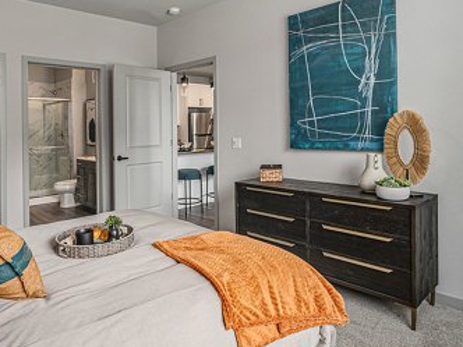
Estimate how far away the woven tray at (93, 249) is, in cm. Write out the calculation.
Edge pixels: (54, 244), (135, 237)
True size ≈ 40.7 cm
Size in the image = sqrt((135 - 54)^2 + (244 - 237)^2) = 81 px
Focal length ≈ 370 px
Depth = focal length * true size / size in the image = 370 * 40.7 / 81 = 185.9 cm
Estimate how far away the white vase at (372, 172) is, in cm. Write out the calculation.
Edge pixels: (380, 153), (368, 192)
True size ≈ 30.4 cm
Size in the image = sqrt((380 - 368)^2 + (192 - 153)^2) = 41 px
Depth = focal length * true size / size in the image = 370 * 30.4 / 41 = 274.3 cm
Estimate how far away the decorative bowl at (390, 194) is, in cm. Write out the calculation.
Edge pixels: (375, 192), (410, 194)
True size ≈ 24.0 cm
Size in the image = sqrt((410 - 375)^2 + (194 - 192)^2) = 35 px
Depth = focal length * true size / size in the image = 370 * 24.0 / 35 = 253.7 cm
